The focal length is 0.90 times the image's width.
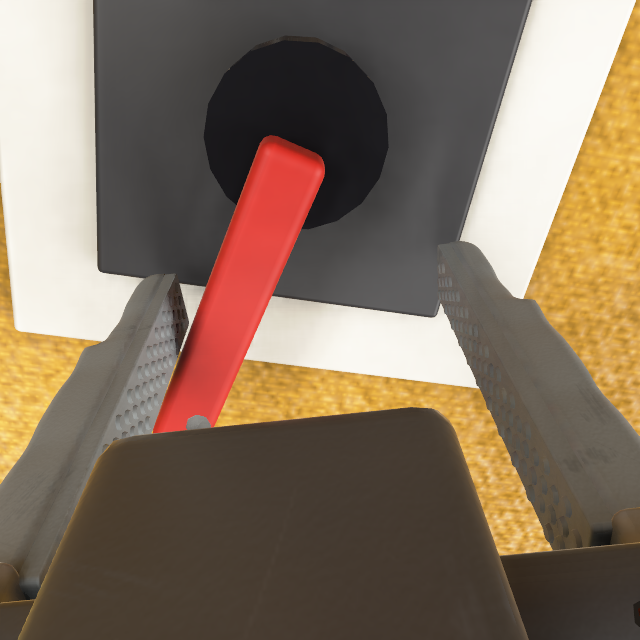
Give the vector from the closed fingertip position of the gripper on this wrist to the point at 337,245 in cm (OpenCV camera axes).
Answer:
(0.8, -1.3, 1.0)

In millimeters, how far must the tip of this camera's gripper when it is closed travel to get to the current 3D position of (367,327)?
40

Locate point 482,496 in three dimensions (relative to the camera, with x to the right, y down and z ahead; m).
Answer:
(0.071, 0.077, 0.253)

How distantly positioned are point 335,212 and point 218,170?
0.100 ft

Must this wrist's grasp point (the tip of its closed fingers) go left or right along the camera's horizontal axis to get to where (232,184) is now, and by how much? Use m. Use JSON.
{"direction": "left", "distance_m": 0.019}

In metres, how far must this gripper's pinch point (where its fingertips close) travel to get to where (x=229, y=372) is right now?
0.035

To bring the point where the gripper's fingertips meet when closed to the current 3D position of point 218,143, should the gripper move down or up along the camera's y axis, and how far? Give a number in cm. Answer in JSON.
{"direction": "up", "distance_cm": 3.2}

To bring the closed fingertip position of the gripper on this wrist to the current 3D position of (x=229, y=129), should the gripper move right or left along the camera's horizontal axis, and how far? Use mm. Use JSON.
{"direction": "left", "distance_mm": 18}

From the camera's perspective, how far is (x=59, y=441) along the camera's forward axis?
0.103 metres

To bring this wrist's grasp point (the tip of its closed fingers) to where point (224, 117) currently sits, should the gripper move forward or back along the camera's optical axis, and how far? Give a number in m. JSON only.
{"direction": "back", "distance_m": 0.033}

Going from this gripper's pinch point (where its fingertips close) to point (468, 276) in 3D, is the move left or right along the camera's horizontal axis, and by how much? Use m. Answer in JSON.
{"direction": "right", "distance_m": 0.040}

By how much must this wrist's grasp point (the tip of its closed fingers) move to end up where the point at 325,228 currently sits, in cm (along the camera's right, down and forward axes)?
(0.5, -1.7, 0.7)

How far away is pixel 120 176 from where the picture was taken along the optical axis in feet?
0.544

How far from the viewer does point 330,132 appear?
5.41 inches

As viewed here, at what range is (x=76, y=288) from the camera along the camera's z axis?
0.624 ft

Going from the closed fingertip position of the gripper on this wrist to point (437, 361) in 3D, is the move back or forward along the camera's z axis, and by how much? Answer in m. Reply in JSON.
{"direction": "forward", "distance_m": 0.040}

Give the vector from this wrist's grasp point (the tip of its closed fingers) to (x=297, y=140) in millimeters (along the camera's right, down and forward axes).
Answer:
(-2, -32, -30)

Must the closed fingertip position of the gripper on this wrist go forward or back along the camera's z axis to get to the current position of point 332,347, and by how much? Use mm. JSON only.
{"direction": "forward", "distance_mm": 36}

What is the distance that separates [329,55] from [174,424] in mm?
104
